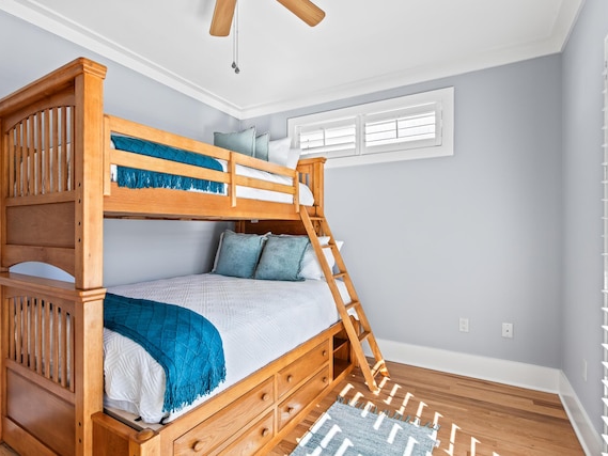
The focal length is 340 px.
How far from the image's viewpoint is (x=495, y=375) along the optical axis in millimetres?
2591

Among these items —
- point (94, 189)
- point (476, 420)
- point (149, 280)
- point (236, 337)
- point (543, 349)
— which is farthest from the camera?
point (149, 280)

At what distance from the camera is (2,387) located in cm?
187

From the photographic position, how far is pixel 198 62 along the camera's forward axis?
9.39 feet

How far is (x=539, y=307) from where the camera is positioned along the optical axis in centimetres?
245

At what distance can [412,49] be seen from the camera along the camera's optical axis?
2.61 meters

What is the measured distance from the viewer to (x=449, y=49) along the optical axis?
261 cm

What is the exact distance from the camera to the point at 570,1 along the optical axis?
1997mm

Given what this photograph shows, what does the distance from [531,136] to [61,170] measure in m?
2.95

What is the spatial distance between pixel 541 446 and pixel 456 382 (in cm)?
78

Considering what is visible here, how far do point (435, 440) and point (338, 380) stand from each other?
0.85m

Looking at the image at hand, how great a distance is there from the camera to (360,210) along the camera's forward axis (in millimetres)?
3186

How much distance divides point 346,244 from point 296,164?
891 millimetres

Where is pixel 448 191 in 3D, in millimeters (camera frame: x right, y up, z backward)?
(1209, 304, -2796)

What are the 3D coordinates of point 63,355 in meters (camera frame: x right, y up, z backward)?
(-1.01, -0.53, -1.45)

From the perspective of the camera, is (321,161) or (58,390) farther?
(321,161)

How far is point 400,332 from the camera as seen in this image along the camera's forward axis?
118 inches

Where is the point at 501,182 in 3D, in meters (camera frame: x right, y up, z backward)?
(1.54, 0.36, -2.59)

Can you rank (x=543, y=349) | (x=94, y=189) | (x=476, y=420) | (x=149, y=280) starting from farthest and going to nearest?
(x=149, y=280), (x=543, y=349), (x=476, y=420), (x=94, y=189)

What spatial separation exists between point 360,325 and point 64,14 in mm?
3148

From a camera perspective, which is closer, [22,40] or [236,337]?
[236,337]

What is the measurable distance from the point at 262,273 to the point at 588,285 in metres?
2.14

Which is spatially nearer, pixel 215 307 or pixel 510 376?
pixel 215 307
